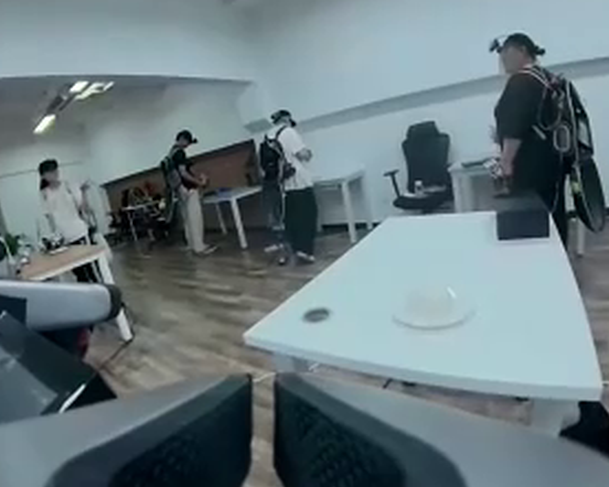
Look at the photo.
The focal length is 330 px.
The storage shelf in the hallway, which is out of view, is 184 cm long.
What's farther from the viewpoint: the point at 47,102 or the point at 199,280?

the point at 47,102

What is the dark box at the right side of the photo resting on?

The dark box is on the white table.

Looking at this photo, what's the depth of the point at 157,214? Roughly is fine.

5.0 meters

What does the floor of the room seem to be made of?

Wood or wood-look planks

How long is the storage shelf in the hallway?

184 cm

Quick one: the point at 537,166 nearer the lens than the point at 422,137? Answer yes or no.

yes

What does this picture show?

It shows a bright room with a wood-look floor where several people wearing caps and head-mounted gear stand near tables, with a gripper in the foreground.

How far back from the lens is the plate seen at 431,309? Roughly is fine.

0.6 meters

